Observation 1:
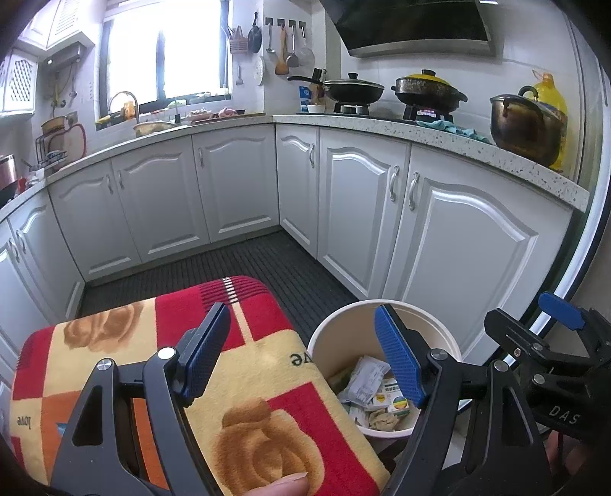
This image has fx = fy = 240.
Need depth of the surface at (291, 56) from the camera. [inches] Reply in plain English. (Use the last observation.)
The surface at (291, 56) appears at a camera distance of 48.0in.
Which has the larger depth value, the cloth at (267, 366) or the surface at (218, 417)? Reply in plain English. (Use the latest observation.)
Checking the cloth at (267, 366) against the surface at (218, 417), the farther from the camera turns out to be the cloth at (267, 366).
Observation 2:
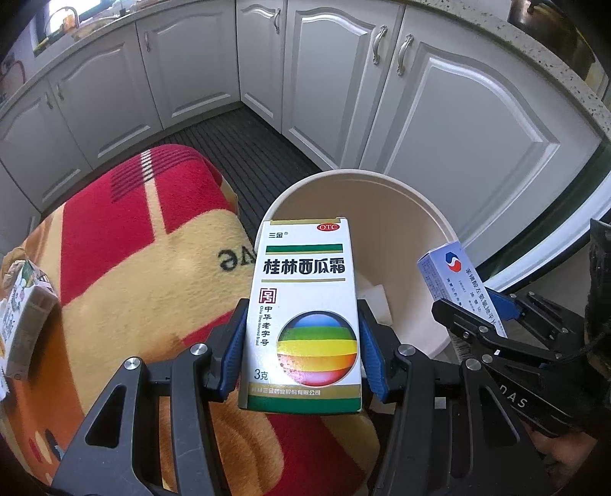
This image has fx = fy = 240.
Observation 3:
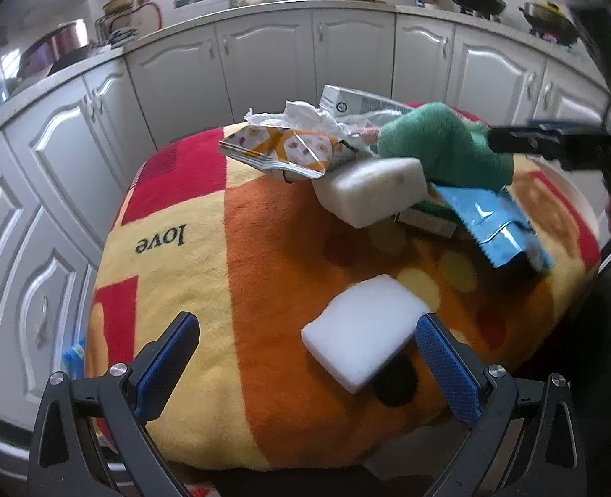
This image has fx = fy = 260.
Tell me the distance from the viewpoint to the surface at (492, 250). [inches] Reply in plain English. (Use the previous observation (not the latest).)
The surface at (492, 250) has a depth from the camera of 16.3in.
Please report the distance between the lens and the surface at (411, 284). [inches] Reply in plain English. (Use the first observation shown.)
Relative to the camera, the surface at (411, 284) sits at a depth of 26.9in.
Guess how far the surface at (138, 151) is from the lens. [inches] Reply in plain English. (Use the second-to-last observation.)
The distance from the camera to the surface at (138, 151) is 38.8in.
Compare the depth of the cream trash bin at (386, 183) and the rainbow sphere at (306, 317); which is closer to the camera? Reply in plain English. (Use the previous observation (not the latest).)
The cream trash bin at (386, 183) and the rainbow sphere at (306, 317) differ in depth, and the closer of them is the rainbow sphere.
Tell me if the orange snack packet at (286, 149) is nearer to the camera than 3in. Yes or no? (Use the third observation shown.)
no
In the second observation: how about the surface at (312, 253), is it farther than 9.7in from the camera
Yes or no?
no
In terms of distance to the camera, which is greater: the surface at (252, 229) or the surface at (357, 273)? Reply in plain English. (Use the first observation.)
From the camera's viewpoint, the farther of the surface at (252, 229) and the surface at (357, 273) is the surface at (252, 229).
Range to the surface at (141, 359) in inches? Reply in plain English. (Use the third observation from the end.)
Along the camera's viewing axis, the surface at (141, 359) is 9.4in out.
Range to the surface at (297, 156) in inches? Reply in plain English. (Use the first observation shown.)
The surface at (297, 156) lies at roughly 43.1in from the camera.
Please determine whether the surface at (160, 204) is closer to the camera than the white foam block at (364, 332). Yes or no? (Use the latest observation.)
no
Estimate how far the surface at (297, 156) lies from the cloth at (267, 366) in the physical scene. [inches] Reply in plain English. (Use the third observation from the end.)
As the crow flies, the cloth at (267, 366) to the surface at (297, 156) is 40.7in.
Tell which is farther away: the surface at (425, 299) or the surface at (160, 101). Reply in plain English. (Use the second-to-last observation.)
Between the surface at (425, 299) and the surface at (160, 101), the more distant from the lens is the surface at (160, 101).
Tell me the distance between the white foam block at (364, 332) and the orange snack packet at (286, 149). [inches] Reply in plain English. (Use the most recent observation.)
In the real scene, the white foam block at (364, 332) and the orange snack packet at (286, 149) are separated by 4.8in, point to point.
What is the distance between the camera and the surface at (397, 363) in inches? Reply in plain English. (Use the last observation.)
The range from the camera to the surface at (397, 363) is 5.2in.
